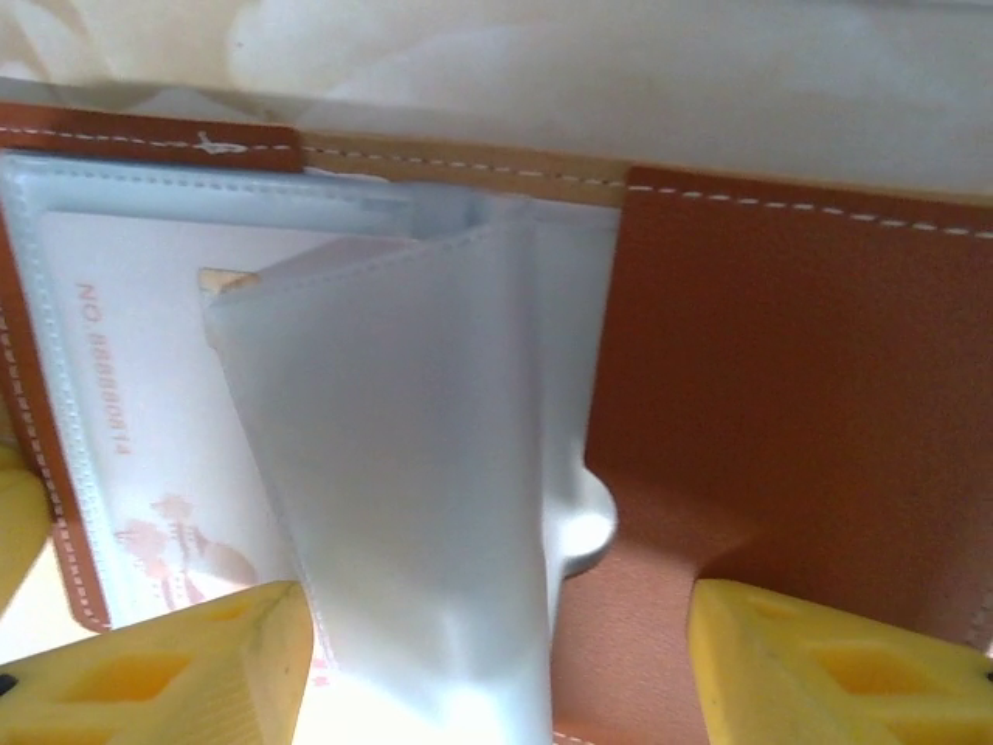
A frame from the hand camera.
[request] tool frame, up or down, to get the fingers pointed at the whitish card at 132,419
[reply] up
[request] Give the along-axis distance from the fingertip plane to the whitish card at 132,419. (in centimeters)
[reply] 2.1 centimeters
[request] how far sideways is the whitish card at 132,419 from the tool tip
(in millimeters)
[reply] 62 millimeters to the left
